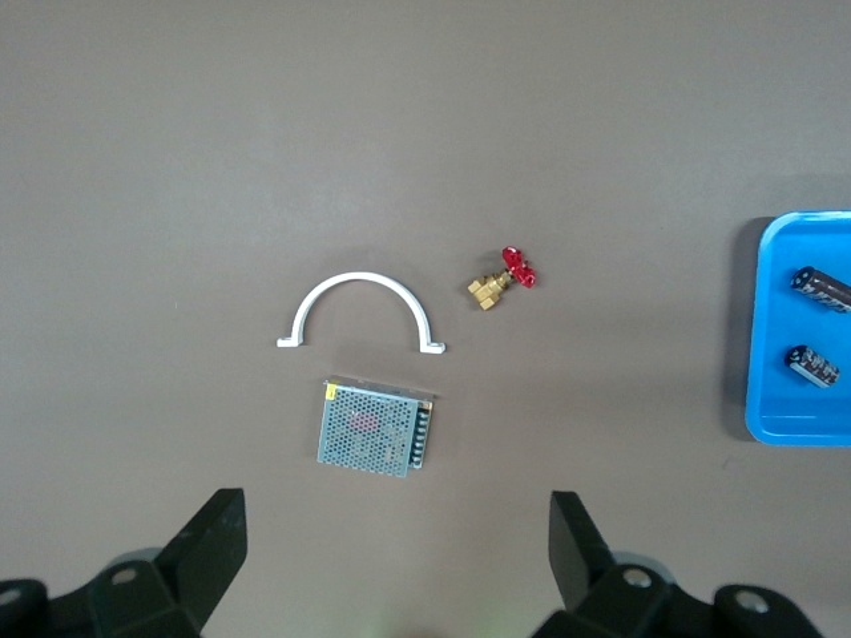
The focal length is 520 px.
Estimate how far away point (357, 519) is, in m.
0.67
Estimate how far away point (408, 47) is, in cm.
57.7
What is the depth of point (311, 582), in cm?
68.3
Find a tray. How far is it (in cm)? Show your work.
Position in the image: (787, 411)
Endpoints: (798, 213), (798, 444)
Span in pixels = 444 − 213 = 231 px
Actual span ≈ 26.1 cm
Distance from the camera = focal length × actual span / span in pixels = 520 × 26.1 / 231 = 58.8 cm
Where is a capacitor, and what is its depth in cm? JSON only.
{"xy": [802, 358], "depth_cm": 57.7}
